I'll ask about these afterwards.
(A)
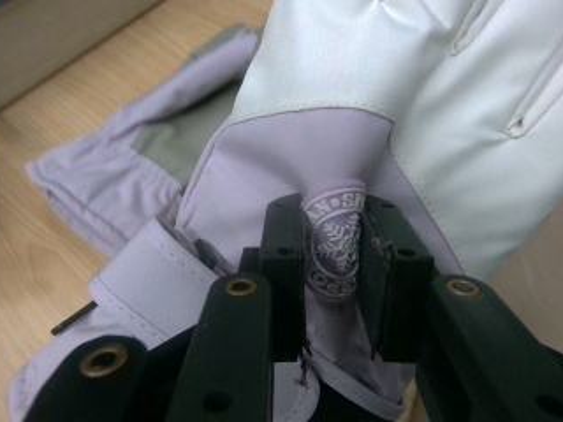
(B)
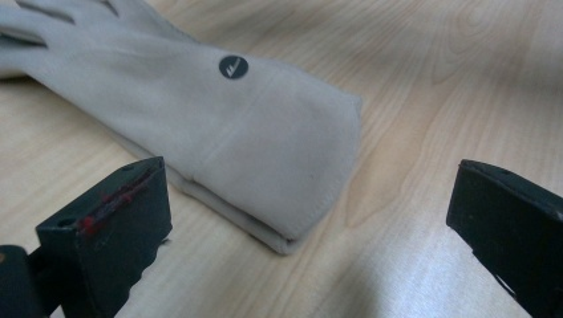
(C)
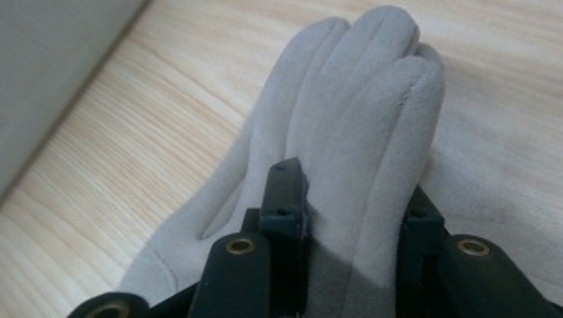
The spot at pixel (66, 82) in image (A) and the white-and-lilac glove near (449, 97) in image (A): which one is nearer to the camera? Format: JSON {"result": "white-and-lilac glove near (449, 97) in image (A)"}
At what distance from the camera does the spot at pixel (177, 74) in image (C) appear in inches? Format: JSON {"result_in": 7.5}
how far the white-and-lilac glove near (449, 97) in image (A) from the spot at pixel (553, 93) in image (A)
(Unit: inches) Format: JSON {"result_in": 1.2}
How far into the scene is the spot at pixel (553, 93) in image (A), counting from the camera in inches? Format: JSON {"result_in": 4.0}
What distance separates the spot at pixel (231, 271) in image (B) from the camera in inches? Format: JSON {"result_in": 4.7}
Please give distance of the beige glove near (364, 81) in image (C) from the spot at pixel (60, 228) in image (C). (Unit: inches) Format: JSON {"result_in": 6.4}
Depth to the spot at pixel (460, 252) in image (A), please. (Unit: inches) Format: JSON {"result_in": 4.5}
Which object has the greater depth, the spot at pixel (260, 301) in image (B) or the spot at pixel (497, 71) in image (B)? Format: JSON {"result": "spot at pixel (497, 71) in image (B)"}
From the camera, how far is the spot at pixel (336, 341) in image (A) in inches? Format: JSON {"result_in": 3.8}
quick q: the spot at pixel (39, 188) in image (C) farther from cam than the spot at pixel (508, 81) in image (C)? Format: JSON {"result": true}
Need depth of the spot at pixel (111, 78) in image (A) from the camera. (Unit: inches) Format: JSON {"result_in": 14.5}
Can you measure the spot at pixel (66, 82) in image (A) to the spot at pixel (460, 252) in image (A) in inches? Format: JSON {"result_in": 15.4}
